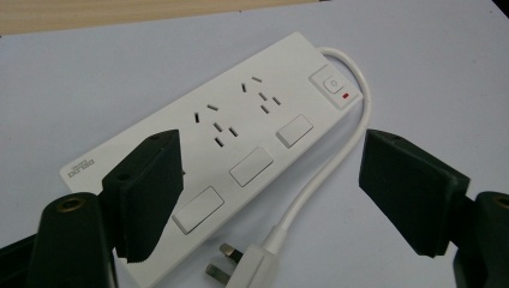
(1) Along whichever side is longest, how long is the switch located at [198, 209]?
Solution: 1.1 in.
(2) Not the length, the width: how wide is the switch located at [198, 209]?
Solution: Approximately 0.5 in.
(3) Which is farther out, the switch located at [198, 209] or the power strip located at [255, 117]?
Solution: The power strip is farther.
